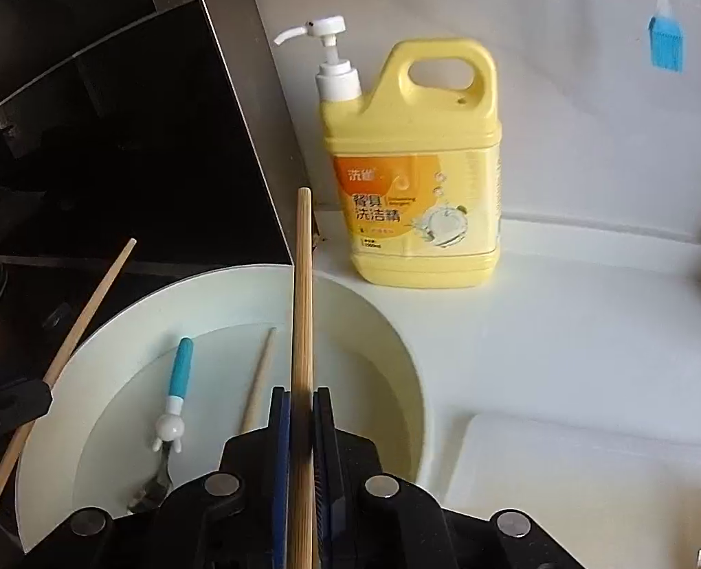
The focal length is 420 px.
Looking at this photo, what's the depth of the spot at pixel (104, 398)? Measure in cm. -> 31.0cm
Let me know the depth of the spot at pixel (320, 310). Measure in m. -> 0.325m
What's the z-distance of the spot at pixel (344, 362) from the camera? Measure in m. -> 0.315m
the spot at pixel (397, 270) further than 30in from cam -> no
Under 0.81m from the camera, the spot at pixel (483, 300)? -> yes
